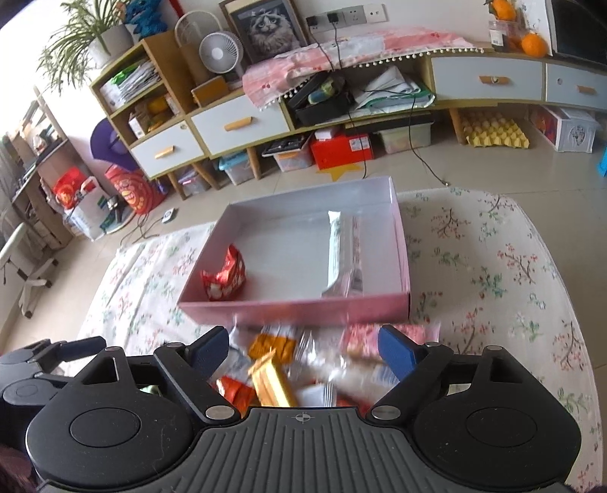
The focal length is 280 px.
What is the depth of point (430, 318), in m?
0.262
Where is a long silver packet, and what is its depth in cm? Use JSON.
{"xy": [343, 258], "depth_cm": 29.6}
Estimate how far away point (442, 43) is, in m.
0.640
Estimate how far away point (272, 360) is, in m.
0.241
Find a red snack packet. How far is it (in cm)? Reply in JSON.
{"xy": [225, 275], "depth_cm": 32.4}
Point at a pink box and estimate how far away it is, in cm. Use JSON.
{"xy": [296, 305], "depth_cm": 25.9}
